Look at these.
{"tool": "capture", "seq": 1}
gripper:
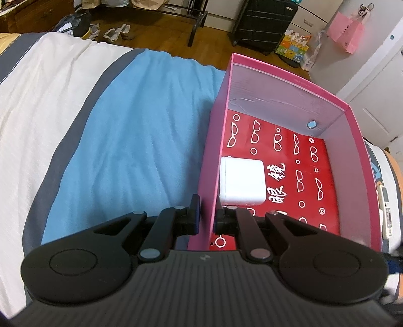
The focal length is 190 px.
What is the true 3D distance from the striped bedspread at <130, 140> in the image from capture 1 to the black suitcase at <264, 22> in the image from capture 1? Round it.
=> 132 cm
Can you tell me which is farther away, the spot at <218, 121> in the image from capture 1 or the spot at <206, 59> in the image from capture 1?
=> That would be the spot at <206, 59> in the image from capture 1.
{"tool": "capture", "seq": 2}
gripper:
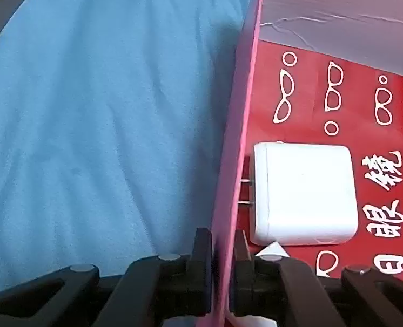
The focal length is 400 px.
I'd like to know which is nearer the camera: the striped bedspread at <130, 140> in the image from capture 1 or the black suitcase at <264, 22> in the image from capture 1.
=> The striped bedspread, by the look of it.
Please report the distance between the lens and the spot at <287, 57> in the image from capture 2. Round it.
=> Maybe 25 cm.
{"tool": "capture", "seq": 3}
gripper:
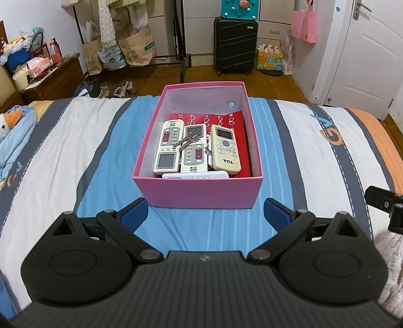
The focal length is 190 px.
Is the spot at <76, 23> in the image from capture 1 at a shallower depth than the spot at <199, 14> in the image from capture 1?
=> Yes.
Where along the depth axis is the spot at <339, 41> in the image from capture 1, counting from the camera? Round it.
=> It's roughly 87 cm from the lens.
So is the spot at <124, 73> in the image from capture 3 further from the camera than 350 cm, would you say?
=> No.
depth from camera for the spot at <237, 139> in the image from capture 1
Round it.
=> It's roughly 25 cm from the lens.
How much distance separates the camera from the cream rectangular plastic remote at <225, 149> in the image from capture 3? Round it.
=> It's about 37 cm away.
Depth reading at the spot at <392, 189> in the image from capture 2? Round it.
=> It's roughly 23 cm from the lens.
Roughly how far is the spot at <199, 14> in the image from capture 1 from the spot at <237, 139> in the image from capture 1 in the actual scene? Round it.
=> About 125 cm apart.
